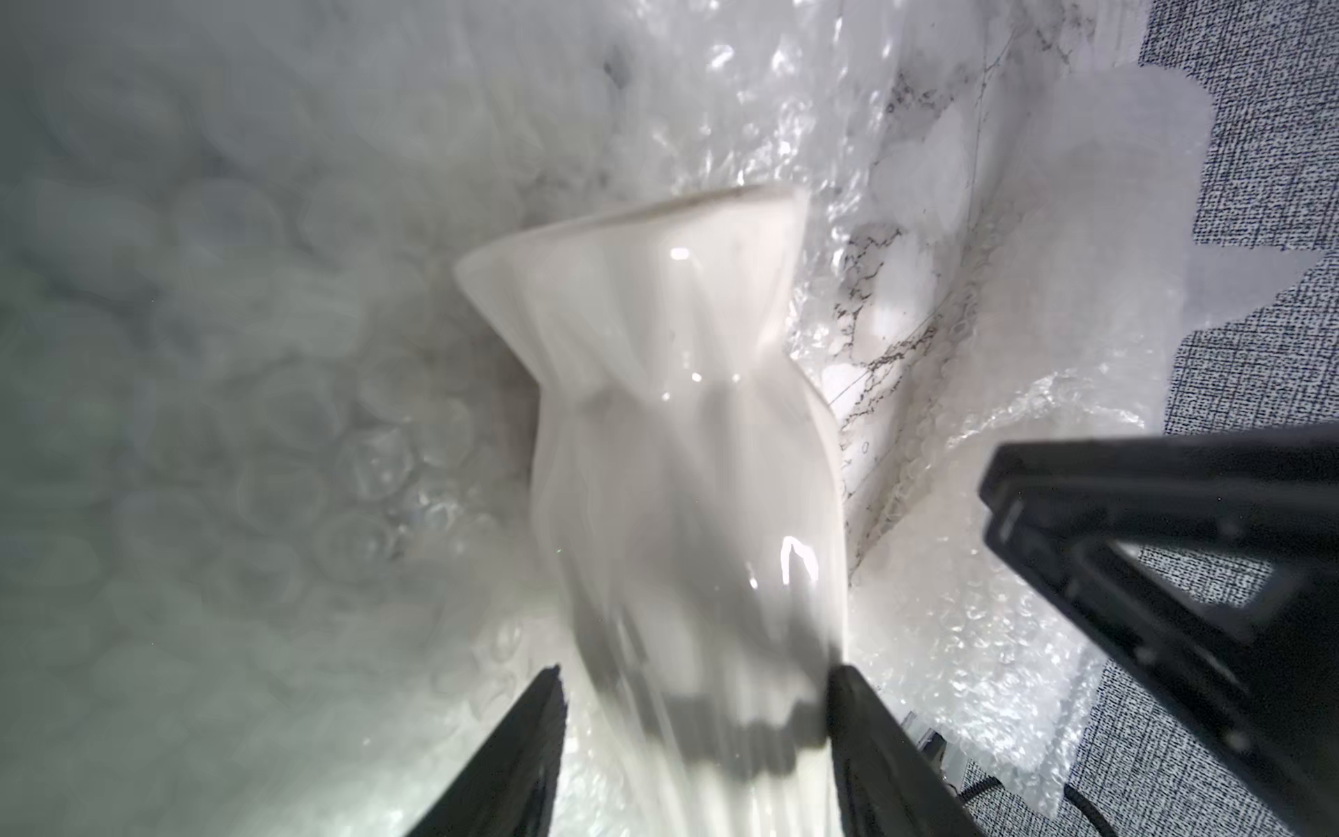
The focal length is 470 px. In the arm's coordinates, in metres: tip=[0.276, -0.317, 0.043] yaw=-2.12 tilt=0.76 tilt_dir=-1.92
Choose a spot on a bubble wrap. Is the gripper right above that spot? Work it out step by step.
Bubble wrap: pixel (1048, 361)
Spot straight below the gripper: (679, 688)
Offset right in the picture ~ 0.198 m
Offset up in the picture ~ 0.037 m
Picture right, in the arm's axes = (cos(yaw), sin(yaw)) = (cos(-2.12), sin(-2.12)) = (-0.522, -0.853)
Picture up, in the arm's axes = (-sin(yaw), cos(yaw)) = (0.853, -0.522)
Move = offset right * picture right + offset up * picture up = 0.198 * (-0.522, -0.853) + 0.037 * (0.853, -0.522) = (-0.072, -0.188) m
New position = tip + move = (0.276, -0.317) + (-0.072, -0.188) = (0.204, -0.505) m
Length of the move = sqrt((-0.072)**2 + (-0.188)**2) = 0.201 m
Lined up (within 0.02 m)? 0.201 >= 0.02, so no
